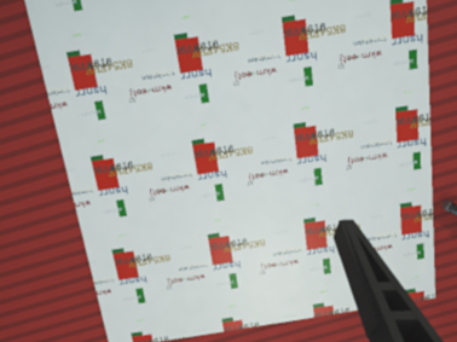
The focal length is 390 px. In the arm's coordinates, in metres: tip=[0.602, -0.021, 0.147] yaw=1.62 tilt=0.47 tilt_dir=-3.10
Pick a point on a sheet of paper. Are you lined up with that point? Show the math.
Sheet of paper: at (231, 79)
Spot straight below the gripper: (175, 152)
Gap right in the image ≈ 0.031 m
Gap up in the image ≈ 0.042 m
Image right, in the arm's axes = (cos(yaw), sin(yaw)) = (cos(1.62), sin(1.62)) = (-0.049, 0.999)
Image up, in the arm's axes = (-sin(yaw), cos(yaw)) = (-0.999, -0.049)
Move = gap right * image right + gap up * image up = 0.031 * (-0.049, 0.999) + 0.042 * (-0.999, -0.049) = (-0.043, 0.029) m
Goal = tip + move = (0.602, -0.021) + (-0.043, 0.029) = (0.559, 0.008) m
Length of the move = sqrt((-0.043)^2 + 0.029^2) = 0.052 m
Lined up (within 0.02 m)? 0.052 >= 0.02, so no
